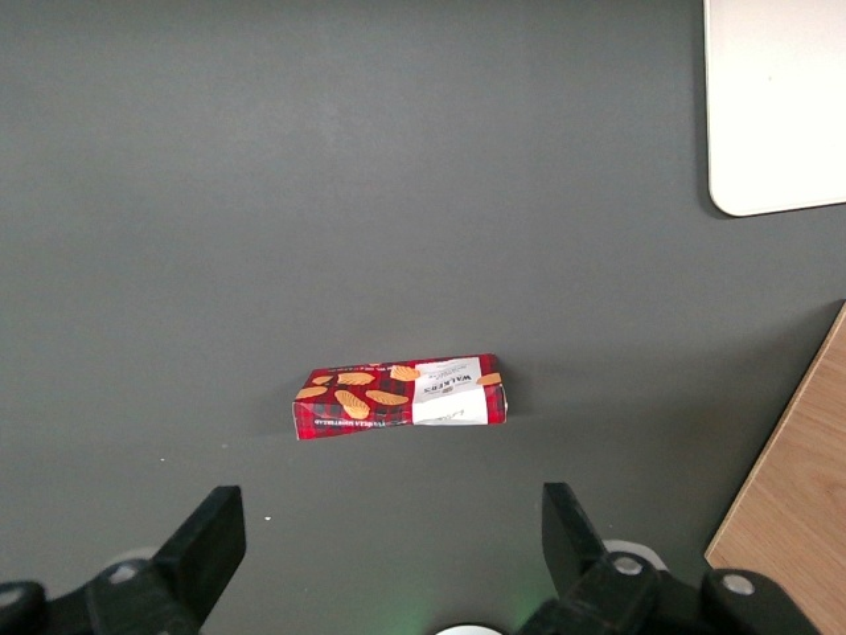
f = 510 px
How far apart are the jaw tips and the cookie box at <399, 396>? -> I'd put it at 0.349 m.
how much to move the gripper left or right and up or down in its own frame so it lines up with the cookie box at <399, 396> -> The gripper should go 0.013 m left and 0.076 m down.
